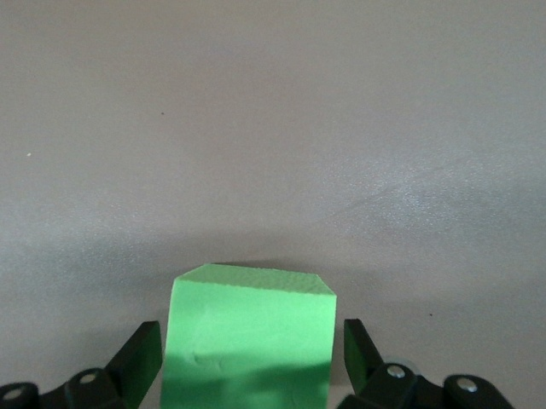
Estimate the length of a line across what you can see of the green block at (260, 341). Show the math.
Real span ≈ 6.0 cm
Edges: (167, 334), (331, 348)
Span in pixels = √((331 - 167)² + (348 - 334)²) = 165 px
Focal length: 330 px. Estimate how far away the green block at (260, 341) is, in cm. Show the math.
Depth = focal length · real span / span in pixels = 330 · 6.0 / 165 = 12.0 cm
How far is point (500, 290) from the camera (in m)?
0.175
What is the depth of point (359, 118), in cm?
18.2
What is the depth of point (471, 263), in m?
0.176
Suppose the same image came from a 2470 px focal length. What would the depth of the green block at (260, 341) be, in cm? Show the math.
Depth = focal length · real span / span in pixels = 2470 · 6.0 / 165 = 89.8 cm
